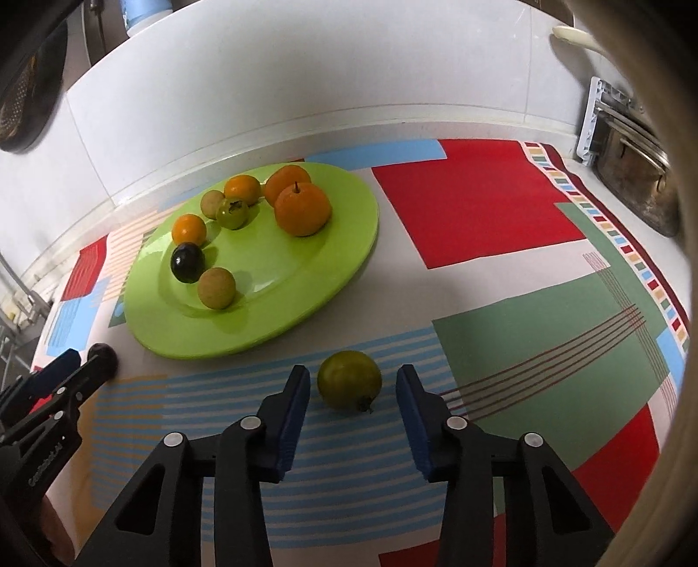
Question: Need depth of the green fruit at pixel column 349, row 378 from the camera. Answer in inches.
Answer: Roughly 4.2 in.

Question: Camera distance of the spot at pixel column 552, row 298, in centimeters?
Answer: About 14.2 cm.

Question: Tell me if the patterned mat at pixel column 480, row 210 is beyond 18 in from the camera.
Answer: no

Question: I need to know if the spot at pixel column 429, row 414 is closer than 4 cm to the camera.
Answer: no

